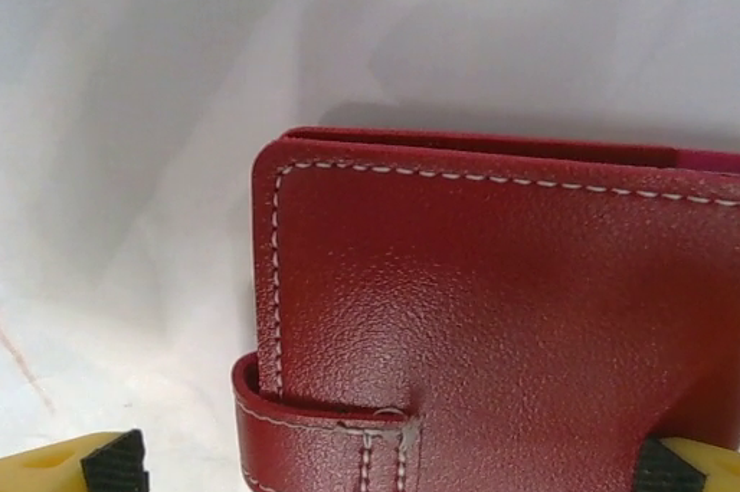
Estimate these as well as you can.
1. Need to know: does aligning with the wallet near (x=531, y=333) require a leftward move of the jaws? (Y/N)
N
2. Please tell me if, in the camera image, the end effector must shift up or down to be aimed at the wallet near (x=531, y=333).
Up
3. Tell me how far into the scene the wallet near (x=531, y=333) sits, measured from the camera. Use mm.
84 mm
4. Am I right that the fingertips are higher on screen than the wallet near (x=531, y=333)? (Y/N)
N
